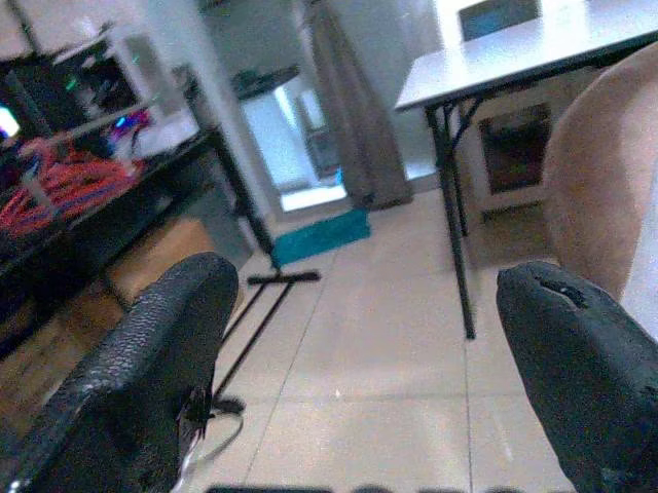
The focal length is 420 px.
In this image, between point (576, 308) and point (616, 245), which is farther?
point (616, 245)

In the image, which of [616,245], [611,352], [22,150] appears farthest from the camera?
[22,150]

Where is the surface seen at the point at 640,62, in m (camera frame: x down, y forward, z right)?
(-0.271, 0.620, 0.450)

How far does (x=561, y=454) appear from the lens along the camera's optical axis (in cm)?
8.2

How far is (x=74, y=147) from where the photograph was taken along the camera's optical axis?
3.629 feet

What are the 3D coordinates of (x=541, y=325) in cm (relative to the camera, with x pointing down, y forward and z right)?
(1.5, 8.1, 4.0)

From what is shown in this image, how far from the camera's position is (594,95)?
610 millimetres

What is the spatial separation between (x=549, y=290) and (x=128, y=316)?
0.077 metres

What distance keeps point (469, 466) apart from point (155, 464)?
0.978m

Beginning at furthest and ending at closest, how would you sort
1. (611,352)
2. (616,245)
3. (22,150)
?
(22,150) → (616,245) → (611,352)

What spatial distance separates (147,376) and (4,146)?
1457mm

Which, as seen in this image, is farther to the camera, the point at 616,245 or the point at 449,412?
the point at 449,412

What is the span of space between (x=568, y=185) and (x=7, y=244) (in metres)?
1.208

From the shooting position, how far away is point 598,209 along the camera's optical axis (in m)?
0.484

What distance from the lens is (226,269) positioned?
97 millimetres

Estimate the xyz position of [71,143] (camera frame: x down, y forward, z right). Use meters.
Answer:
(-0.267, 1.086, -0.684)

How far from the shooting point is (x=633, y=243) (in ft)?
1.506

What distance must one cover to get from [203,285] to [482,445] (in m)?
1.000

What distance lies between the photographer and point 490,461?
0.880 m

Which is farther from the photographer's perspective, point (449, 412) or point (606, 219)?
point (449, 412)

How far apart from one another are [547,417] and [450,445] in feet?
3.180

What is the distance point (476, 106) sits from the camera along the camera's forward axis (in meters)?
0.932

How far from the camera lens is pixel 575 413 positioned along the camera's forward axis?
2.86 inches
